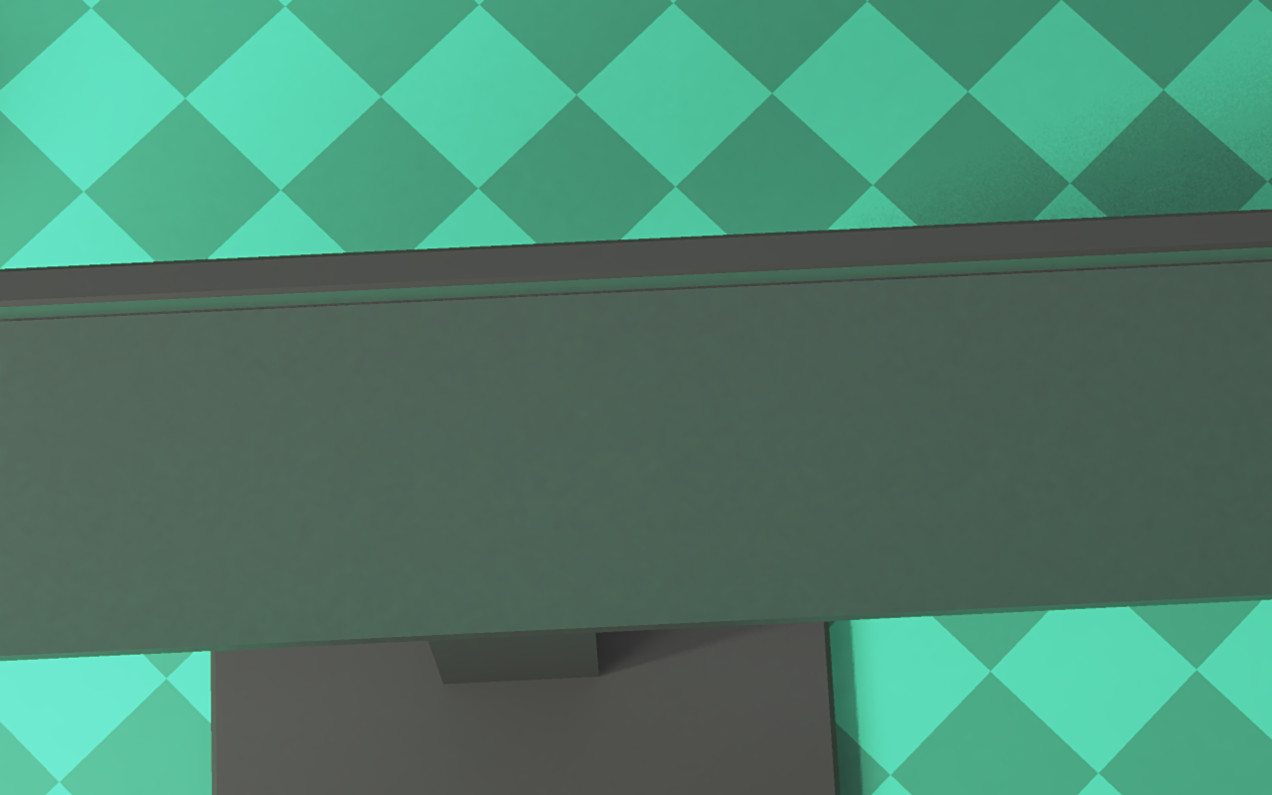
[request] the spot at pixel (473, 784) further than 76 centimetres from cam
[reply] yes
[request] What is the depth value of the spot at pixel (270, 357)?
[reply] It's roughly 65.2 centimetres from the lens.
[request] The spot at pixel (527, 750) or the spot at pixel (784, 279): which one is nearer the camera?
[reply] Closer: the spot at pixel (784, 279)
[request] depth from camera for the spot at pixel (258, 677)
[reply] I'd estimate 109.2 centimetres.
